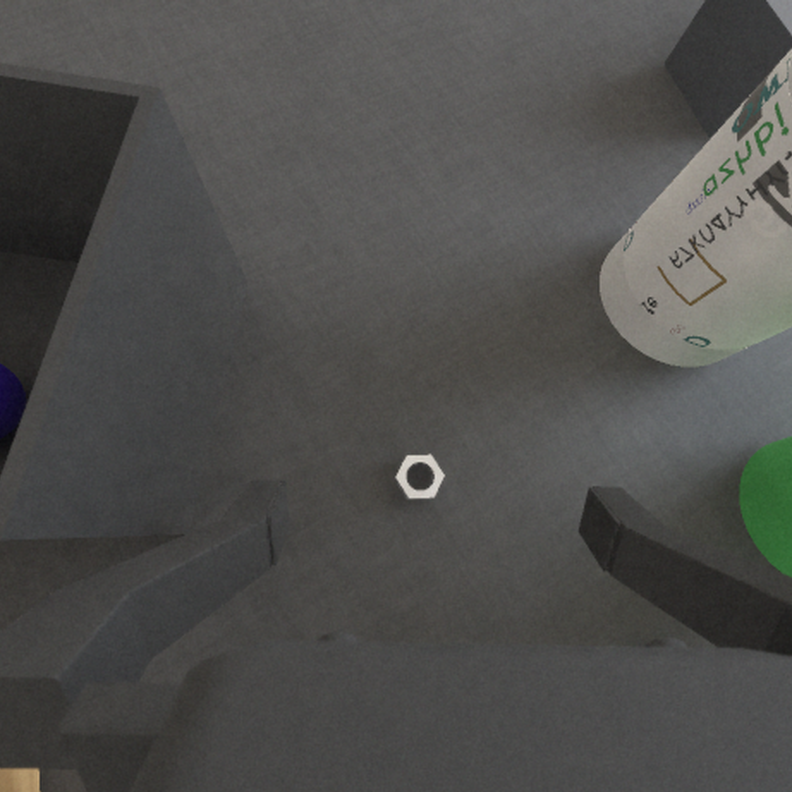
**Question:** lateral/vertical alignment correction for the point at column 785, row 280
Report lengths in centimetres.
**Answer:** right by 8.5, up by 5.2

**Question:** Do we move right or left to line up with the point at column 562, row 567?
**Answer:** right

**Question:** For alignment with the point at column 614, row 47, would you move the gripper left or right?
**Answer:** right

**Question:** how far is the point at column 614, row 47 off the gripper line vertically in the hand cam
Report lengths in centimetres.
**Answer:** up by 14.1

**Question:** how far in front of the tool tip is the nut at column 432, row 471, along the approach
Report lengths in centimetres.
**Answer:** 2.4

